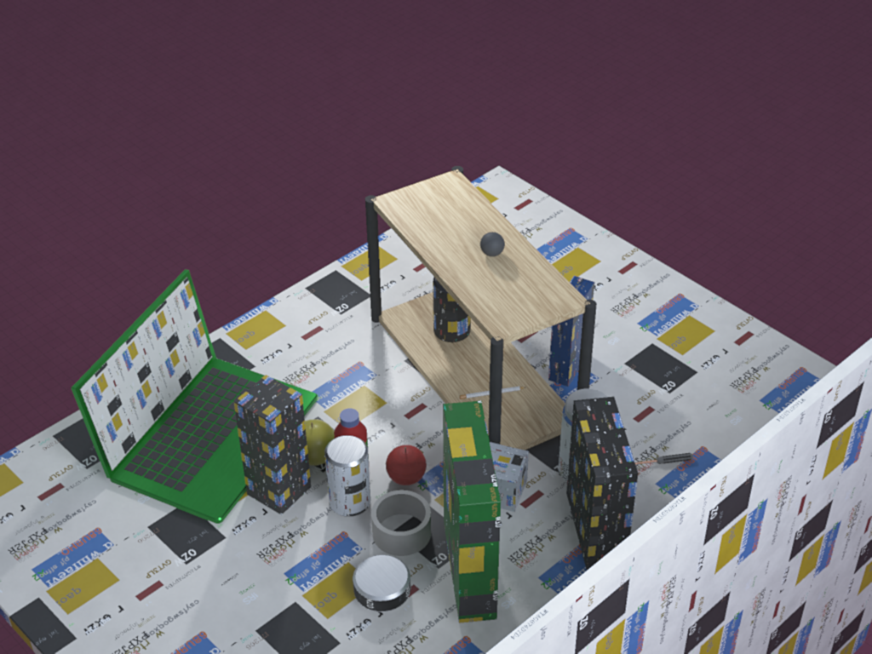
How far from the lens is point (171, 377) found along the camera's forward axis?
7.954 feet

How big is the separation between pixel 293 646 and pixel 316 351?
2.051 ft

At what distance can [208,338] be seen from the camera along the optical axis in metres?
2.501

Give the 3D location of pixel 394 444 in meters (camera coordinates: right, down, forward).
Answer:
(-0.068, 0.193, 2.391)

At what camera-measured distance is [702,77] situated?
14.311 ft

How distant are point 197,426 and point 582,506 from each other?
26.19 inches

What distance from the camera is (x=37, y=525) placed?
89.26 inches

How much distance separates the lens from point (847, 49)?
4.470 m

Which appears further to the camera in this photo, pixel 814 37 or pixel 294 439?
pixel 814 37

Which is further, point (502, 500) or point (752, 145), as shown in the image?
point (752, 145)

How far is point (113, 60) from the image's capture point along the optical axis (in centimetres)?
446.0

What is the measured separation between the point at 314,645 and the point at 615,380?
2.391 ft

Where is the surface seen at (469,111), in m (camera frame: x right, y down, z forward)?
(0.098, -0.627, 4.233)

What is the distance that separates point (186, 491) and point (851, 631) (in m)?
1.294

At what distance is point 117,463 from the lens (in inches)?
91.85

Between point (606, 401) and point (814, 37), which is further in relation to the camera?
point (814, 37)

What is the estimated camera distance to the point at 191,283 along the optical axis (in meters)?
2.428

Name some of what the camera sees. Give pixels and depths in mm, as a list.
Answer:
- can (347, 475): 2207 mm
